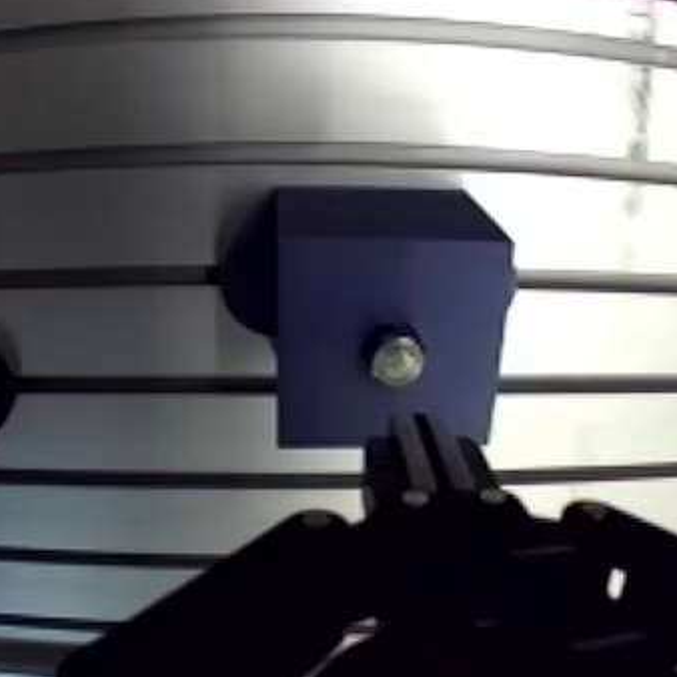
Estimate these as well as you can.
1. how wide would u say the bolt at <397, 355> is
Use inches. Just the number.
0.7
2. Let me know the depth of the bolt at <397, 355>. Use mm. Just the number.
240
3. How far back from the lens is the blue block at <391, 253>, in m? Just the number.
0.231
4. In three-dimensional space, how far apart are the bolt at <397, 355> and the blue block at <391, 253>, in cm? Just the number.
3.2
